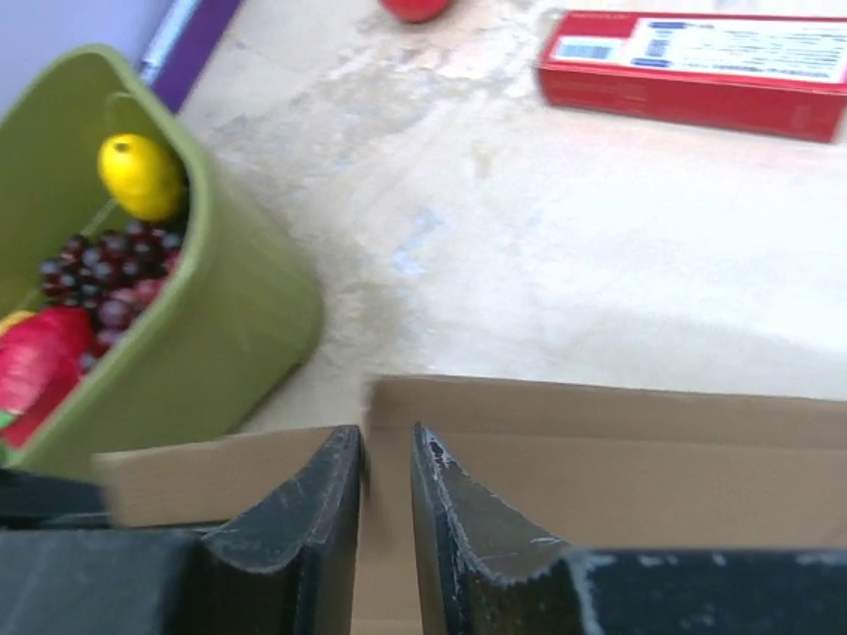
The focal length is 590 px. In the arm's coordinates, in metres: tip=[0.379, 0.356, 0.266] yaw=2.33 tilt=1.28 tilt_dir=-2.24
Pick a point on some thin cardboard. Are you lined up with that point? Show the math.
Thin cardboard: pixel (610, 468)
Where the gripper would land if it went straight down: (563, 526)
Gap right in the image ≈ 0.045 m
Gap up in the image ≈ 0.004 m
Image right, in the arm's axes = (cos(yaw), sin(yaw)) = (cos(2.33), sin(2.33)) = (-0.688, 0.725)
Image up, in the arm's axes = (-sin(yaw), cos(yaw)) = (-0.725, -0.688)
Move = gap right × image right + gap up × image up = 0.045 × (-0.688, 0.725) + 0.004 × (-0.725, -0.688) = (-0.034, 0.030) m
Goal = tip + move = (0.379, 0.356) + (-0.034, 0.030) = (0.345, 0.386) m
Length of the move = √((-0.034)² + 0.030²) = 0.045 m
Lined up (within 0.02 m)? 0.045 ≥ 0.02, so no
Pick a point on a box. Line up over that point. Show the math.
Box: pixel (773, 75)
Where the gripper would land if it went straight down: (563, 526)
Gap right in the image ≈ 0.153 m
Gap up in the image ≈ 0.235 m
Image right, in the arm's axes = (cos(yaw), sin(yaw)) = (cos(2.33), sin(2.33)) = (-0.688, 0.725)
Image up, in the arm's axes = (-sin(yaw), cos(yaw)) = (-0.725, -0.688)
Move = gap right × image right + gap up × image up = 0.153 × (-0.688, 0.725) + 0.235 × (-0.725, -0.688) = (-0.276, -0.051) m
Goal = tip + move = (0.379, 0.356) + (-0.276, -0.051) = (0.103, 0.305) m
Length of the move = √((-0.276)² + (-0.051)²) = 0.281 m
Lined up to begin with (within 0.02 m)? 0.281 ≥ 0.02, so no
